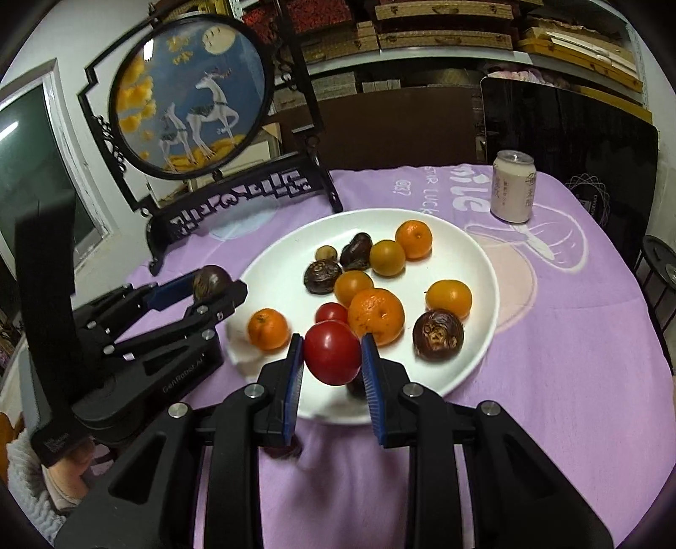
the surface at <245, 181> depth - 426 millimeters
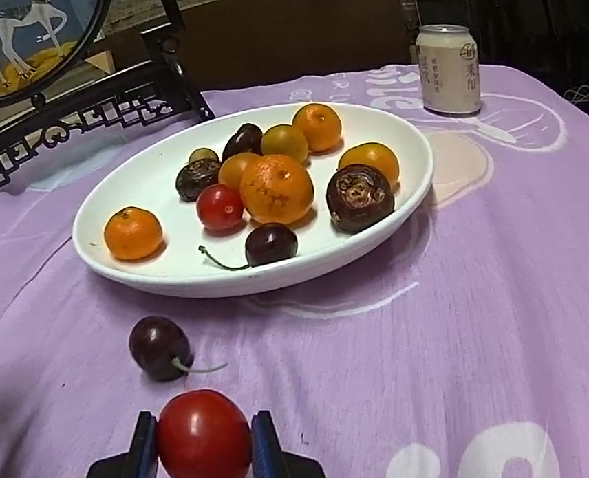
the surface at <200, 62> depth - 1120 millimeters
